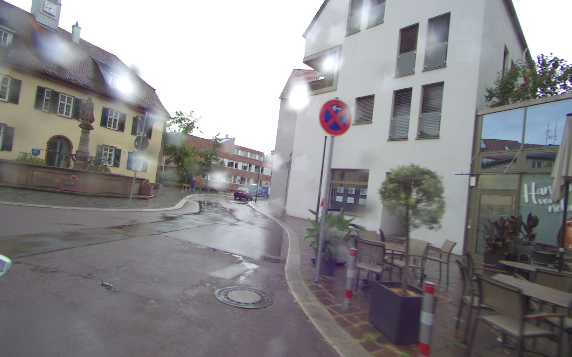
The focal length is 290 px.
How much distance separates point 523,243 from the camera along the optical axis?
8.75 meters

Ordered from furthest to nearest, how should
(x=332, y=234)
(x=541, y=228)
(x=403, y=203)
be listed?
(x=541, y=228) > (x=332, y=234) > (x=403, y=203)

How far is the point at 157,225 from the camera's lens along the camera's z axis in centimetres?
876

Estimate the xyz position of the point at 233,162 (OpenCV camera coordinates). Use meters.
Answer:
(-11.84, -5.03, 64.61)

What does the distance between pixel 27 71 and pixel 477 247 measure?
2765 centimetres

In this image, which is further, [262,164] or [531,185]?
[262,164]

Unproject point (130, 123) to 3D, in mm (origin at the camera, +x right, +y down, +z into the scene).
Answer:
(-14081, -5491, 26462)

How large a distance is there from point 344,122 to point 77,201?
35.4ft

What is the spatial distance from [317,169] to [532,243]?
10117mm

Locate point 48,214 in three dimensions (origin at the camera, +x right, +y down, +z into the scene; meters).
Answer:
(-6.51, 0.73, 8.02)

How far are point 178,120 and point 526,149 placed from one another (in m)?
37.4

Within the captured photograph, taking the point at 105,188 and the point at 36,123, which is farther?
the point at 36,123

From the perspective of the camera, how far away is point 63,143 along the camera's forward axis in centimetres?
2312

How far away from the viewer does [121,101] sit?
82.5 feet

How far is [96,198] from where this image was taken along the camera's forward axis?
42.0 feet

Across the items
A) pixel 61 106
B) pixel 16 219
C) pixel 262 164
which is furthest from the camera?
pixel 262 164

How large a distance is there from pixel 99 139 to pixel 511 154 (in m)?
27.3

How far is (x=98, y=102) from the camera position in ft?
78.6

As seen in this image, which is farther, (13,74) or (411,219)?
(13,74)

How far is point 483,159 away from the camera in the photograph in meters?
10.9

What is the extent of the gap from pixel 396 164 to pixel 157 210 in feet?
34.5

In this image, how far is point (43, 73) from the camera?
20.4 meters

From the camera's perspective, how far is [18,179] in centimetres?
1243
